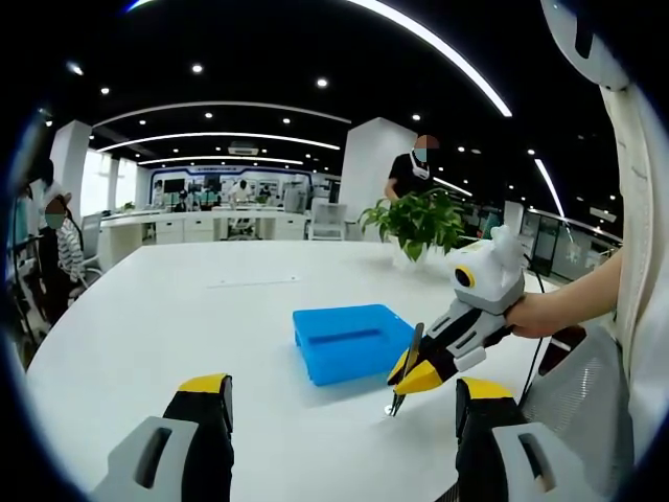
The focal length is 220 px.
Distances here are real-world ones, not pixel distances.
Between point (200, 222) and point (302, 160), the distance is 3.49 meters.
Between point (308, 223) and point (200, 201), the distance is 3.27 meters.
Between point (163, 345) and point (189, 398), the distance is 0.30 meters.
